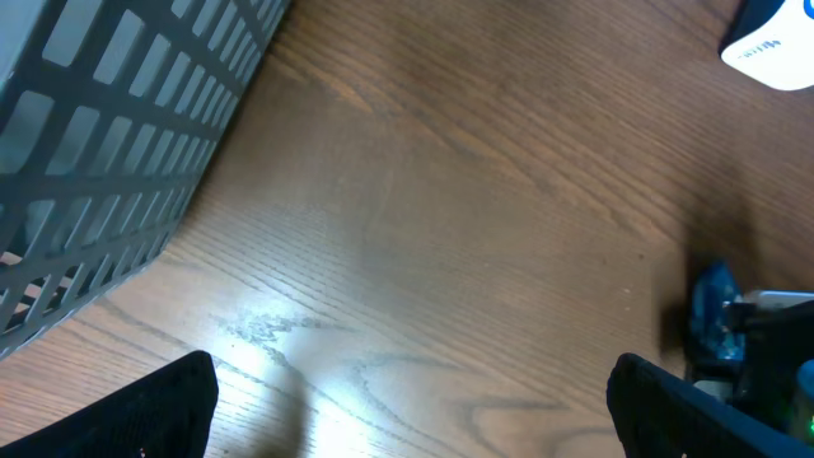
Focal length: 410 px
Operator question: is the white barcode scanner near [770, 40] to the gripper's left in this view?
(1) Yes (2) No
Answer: (2)
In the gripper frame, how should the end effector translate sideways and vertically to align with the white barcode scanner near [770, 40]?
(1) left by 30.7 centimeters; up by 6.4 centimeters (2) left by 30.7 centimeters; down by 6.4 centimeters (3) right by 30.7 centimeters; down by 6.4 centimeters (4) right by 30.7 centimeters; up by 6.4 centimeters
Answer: (4)
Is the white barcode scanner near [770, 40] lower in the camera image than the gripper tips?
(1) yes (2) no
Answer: (2)
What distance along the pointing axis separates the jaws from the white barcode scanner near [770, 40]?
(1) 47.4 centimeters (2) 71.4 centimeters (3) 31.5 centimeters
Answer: (3)
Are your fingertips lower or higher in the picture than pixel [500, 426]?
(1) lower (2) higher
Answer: (2)
